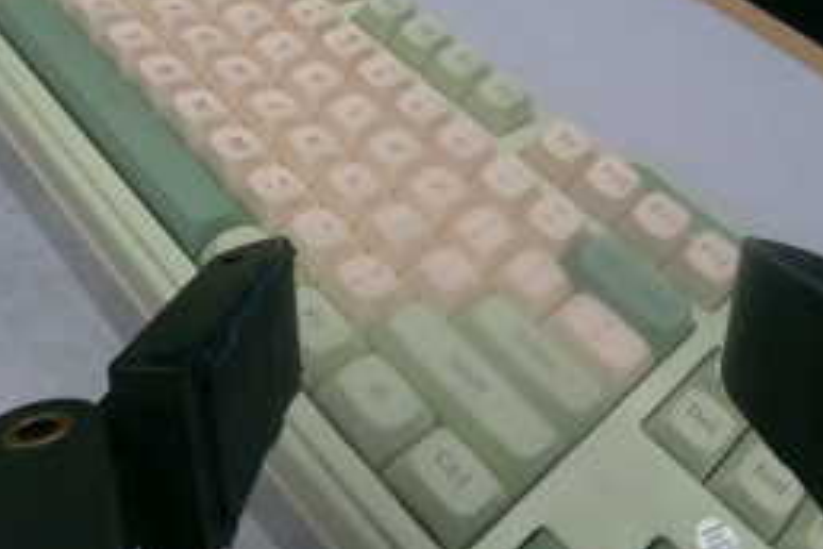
What's the actual width across the Ctrl key @ x=451, y=496?
about 2.1 cm
